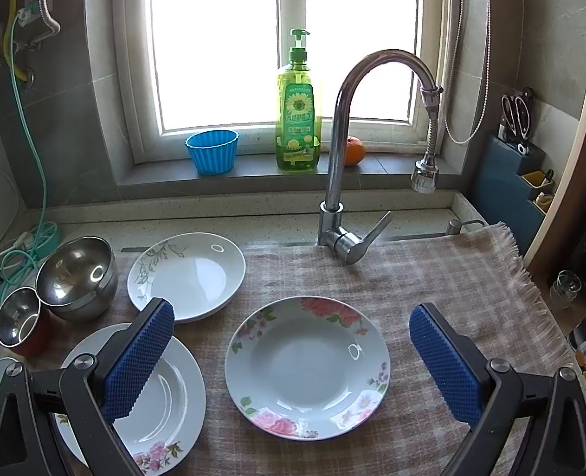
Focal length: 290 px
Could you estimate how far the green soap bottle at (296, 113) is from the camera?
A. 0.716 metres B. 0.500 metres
B.

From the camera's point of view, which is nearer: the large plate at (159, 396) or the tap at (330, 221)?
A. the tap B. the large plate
B.

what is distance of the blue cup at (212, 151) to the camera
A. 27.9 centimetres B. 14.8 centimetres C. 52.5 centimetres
C.

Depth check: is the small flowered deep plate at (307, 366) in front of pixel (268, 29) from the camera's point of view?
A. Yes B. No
A.

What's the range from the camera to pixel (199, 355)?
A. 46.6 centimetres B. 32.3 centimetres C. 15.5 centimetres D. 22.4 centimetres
B.

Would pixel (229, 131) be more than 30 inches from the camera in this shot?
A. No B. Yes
A.

